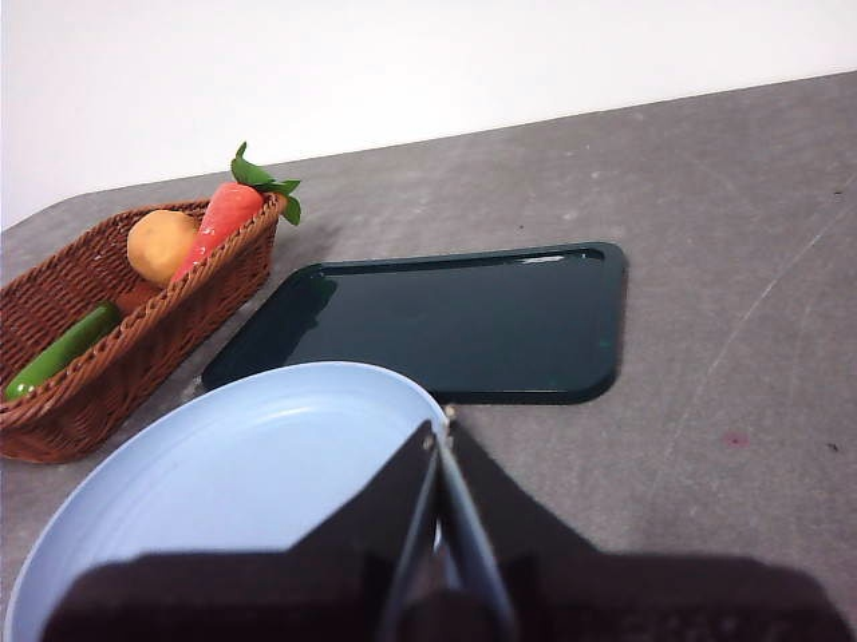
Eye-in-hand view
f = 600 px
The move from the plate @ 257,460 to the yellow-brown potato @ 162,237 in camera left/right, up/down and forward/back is 12.7 cm to the left, 13.9 cm up and 17.0 cm forward.
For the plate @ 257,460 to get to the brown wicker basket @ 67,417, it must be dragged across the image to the left.
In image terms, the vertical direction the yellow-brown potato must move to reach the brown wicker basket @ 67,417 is down.
